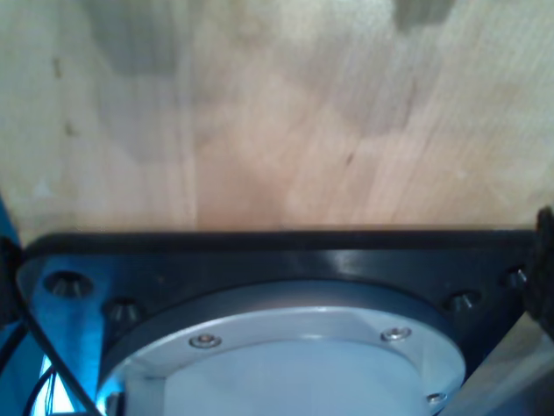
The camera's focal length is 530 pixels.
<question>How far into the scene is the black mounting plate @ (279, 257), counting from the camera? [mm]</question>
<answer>134</answer>
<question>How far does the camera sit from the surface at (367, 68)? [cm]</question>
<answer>10.2</answer>
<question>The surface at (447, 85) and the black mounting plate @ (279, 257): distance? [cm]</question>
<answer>5.7</answer>
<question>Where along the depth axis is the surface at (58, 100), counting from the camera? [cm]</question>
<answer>10.0</answer>
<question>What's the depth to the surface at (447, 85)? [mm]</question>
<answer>106</answer>
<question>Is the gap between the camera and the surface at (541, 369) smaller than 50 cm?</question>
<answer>yes</answer>
